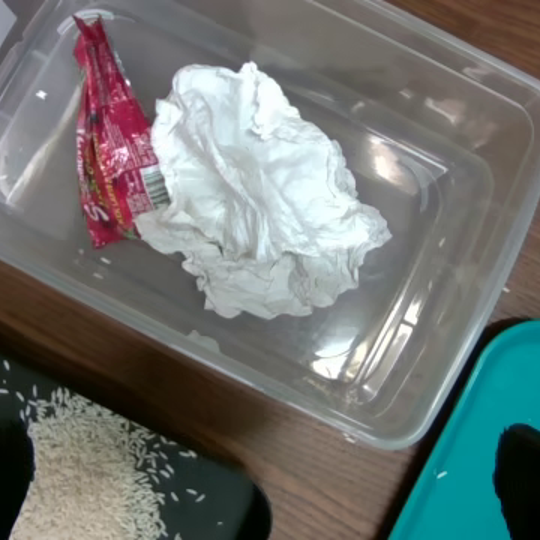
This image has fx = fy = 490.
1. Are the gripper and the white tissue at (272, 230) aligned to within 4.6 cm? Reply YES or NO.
YES
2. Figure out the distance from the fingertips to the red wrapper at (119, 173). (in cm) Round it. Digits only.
24
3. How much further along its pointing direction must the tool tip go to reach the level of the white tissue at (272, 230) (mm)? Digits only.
198
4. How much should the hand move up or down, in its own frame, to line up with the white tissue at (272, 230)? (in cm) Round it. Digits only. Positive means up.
-3
